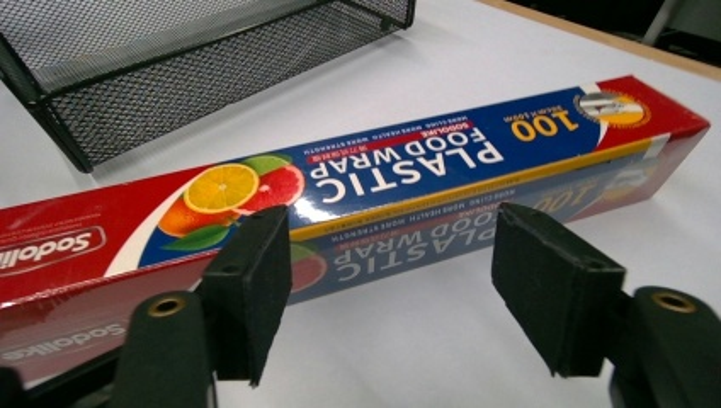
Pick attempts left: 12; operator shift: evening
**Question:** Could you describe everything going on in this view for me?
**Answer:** A long red and blue box of Sodolike plastic food wrap lies across a white table, with its printing upside down from this view. A black wire mesh holder stands behind it at the upper left. Two dark gripper fingers reach in from the bottom, open on either side.

**Question:** How much distance separates the camera from the box at x=408, y=170? Round it. Reply in plain English.
**Answer:** About 6 inches.

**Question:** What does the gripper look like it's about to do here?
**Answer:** It seems to be reaching toward a box of plastic food wrap, perhaps to pick it up.

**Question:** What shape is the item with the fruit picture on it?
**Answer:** A long, narrow rectangular box

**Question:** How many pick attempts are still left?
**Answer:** 12 attempts

**Question:** How far is the spot at x=466, y=116 beyond the spot at x=395, y=181 as seen from the camera? Round it. Reply in plain English.
**Answer:** Around 1 inch deeper.

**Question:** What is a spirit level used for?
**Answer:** It is used to check whether a surface is perfectly horizontal or vertical.

